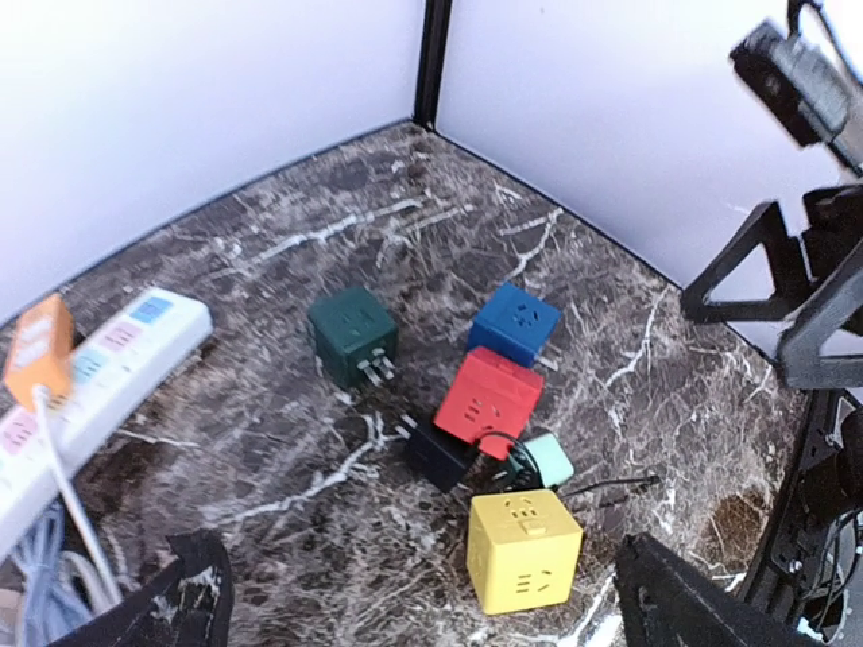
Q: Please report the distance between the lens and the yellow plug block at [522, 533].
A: 9.9 inches
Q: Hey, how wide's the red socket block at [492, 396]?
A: 2.3 inches
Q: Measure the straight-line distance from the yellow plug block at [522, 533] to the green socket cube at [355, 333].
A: 7.6 inches
